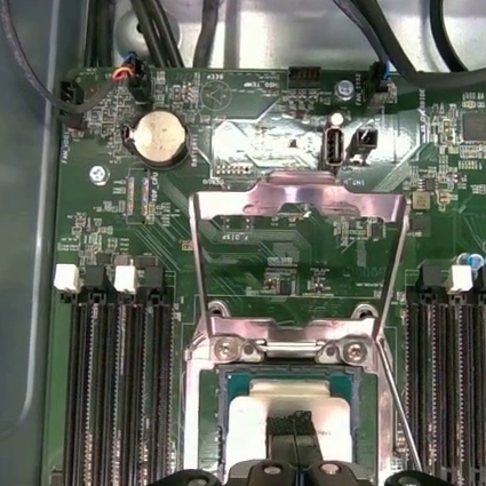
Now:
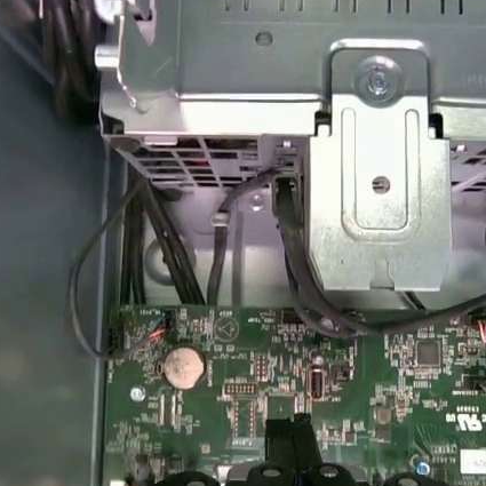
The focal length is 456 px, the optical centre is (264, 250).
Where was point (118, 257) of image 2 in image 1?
[81, 27]
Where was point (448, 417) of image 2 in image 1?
out of view
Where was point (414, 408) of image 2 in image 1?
[460, 195]
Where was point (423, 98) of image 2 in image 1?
out of view
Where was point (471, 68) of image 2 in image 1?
out of view
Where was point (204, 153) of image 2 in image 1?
out of view
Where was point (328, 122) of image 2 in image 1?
out of view
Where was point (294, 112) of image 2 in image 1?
out of view
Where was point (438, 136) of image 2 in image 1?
out of view
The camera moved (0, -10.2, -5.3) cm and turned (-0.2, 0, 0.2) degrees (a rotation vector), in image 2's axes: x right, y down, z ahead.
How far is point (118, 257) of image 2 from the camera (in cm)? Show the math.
Same point in image 1: (81, 27)
Lens distortion: small
Corrected for the turn = (81, 27) rotated by (0.2, 0, -0.2) degrees = (80, 26)
Parallax in y = 26 - 257 = -231 px
Pixels from centre = 26 - 250 = -224 px
Depth = (focal length · move down - pixels from centre · move ahead) / parallax = (456 · (-10.2) - (-224) · (-5.3)) / (-231) = (-4651.2 - 1187.2) / (-231) = -5838.4 / (-231) = 25.3 cm
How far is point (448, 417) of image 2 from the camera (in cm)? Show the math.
Same point in image 1: out of view, so can't triangulate
Estimated depth ≈ 22.6 cm
